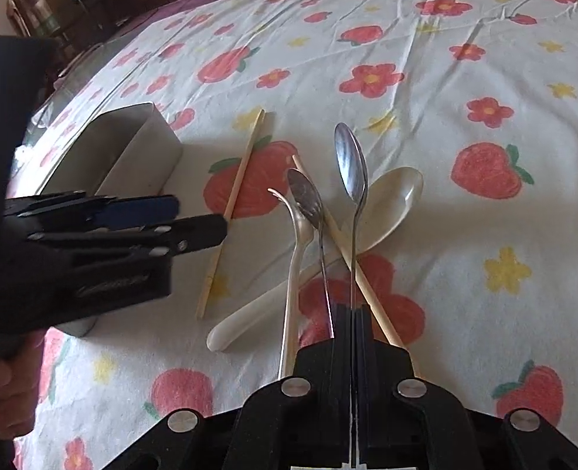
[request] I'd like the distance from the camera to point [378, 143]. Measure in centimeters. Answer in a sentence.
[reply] Point [378, 143] sits 25cm from the camera.
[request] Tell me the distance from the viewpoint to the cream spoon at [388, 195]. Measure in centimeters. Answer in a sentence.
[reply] Along the camera's viewing axis, the cream spoon at [388, 195] is 20cm out.
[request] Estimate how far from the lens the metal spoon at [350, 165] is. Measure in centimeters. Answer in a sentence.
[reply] The metal spoon at [350, 165] lies at roughly 17cm from the camera.
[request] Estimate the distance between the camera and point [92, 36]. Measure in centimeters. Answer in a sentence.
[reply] Point [92, 36] has a depth from the camera of 148cm.
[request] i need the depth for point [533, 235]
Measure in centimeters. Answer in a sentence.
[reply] The estimated depth of point [533, 235] from the camera is 17cm.
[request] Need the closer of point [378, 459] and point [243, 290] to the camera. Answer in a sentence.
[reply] In this photo, of point [378, 459] and point [243, 290], the one closer to the camera is point [378, 459].
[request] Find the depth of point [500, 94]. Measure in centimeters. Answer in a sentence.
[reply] The z-distance from the camera to point [500, 94] is 23cm.
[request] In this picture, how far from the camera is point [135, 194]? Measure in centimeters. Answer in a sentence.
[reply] The photo places point [135, 194] at a depth of 28cm.
